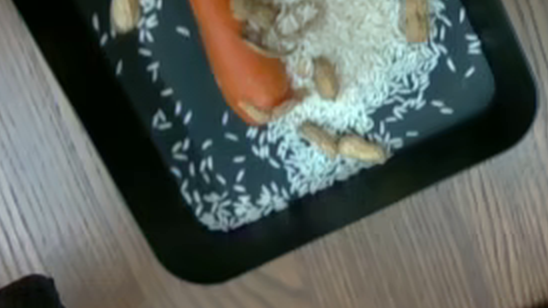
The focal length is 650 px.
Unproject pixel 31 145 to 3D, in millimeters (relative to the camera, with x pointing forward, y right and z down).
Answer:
(344, -118, -6)

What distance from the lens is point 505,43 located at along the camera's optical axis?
0.302 m

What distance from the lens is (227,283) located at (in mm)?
353

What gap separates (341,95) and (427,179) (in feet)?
0.198

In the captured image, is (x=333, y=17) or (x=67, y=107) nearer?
(x=333, y=17)

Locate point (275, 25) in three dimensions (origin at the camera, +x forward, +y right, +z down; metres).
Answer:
(0.292, 0.001, -0.058)

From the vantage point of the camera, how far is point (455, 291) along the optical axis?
343 millimetres

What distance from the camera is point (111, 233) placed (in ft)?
1.156

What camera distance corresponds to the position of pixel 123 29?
32.1cm

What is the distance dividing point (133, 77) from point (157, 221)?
2.83 inches

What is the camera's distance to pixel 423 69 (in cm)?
31.0

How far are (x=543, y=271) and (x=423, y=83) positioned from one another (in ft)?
0.400

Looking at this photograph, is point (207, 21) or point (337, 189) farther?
point (337, 189)

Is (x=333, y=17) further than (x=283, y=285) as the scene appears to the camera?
No

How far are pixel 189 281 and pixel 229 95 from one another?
0.102 metres

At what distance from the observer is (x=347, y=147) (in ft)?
1.051

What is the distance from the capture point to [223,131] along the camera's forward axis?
0.330 m

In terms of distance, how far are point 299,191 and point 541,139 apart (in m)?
0.126

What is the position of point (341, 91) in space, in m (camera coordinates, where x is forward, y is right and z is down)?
(0.312, 0.033, -0.031)

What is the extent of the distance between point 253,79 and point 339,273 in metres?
0.117

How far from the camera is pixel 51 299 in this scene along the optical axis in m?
0.102
